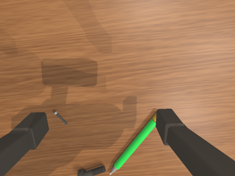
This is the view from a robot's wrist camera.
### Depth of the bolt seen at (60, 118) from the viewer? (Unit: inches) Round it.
Maybe 7 inches.

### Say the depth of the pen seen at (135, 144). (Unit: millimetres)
Depth: 184 millimetres.

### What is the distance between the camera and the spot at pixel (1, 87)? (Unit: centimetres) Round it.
Looks like 17 centimetres.

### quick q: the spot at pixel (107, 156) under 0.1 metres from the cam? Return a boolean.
false

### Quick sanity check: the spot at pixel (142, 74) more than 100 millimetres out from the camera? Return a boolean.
true

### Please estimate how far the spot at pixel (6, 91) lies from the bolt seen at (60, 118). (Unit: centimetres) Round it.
Roughly 6 centimetres in a straight line.

